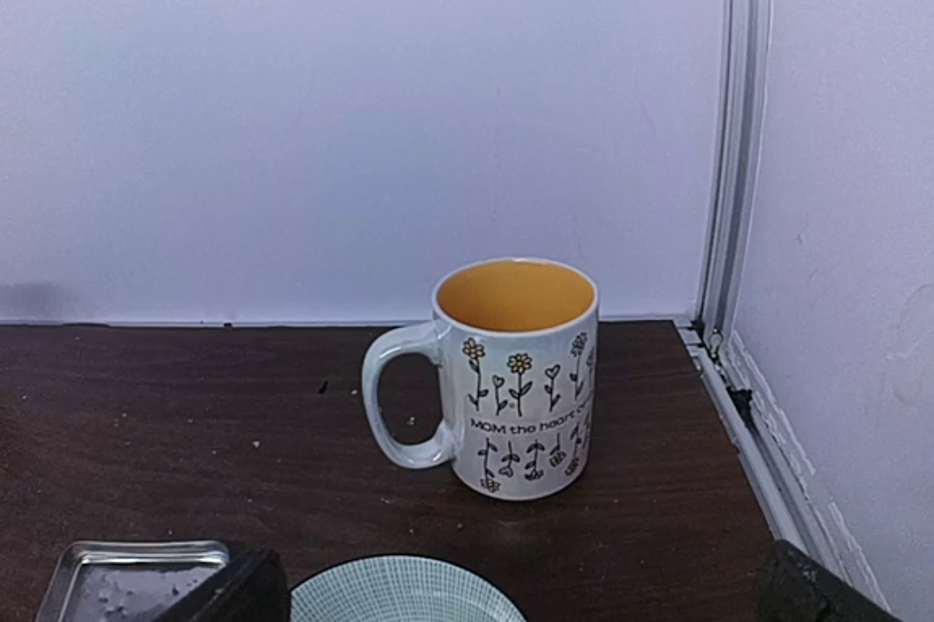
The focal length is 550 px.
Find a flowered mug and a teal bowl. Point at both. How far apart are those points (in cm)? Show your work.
Flowered mug: pixel (543, 311), depth: about 32.0 cm
Teal bowl: pixel (380, 619), depth: about 20.4 cm
Difference across the image: about 15.0 cm
Depth difference = 32.0 - 20.4 = 11.6 cm
Total distance = sqrt(difference across the image^2 + depth difference^2) = sqrt(15.0^2 + 11.6^2) = 19.0 cm
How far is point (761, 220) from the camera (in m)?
0.43
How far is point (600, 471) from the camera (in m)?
0.33
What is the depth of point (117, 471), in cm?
30.9
